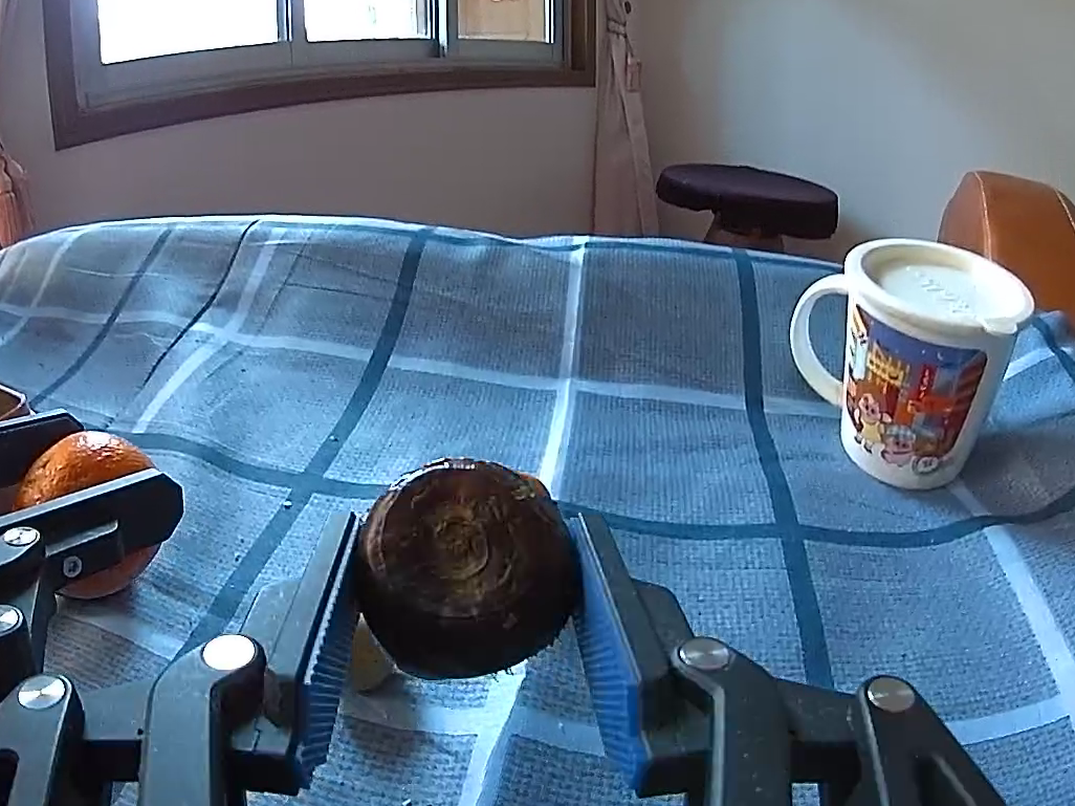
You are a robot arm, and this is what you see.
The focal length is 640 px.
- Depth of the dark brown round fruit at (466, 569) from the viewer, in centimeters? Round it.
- about 10 centimeters
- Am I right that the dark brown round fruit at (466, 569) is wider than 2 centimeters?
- yes
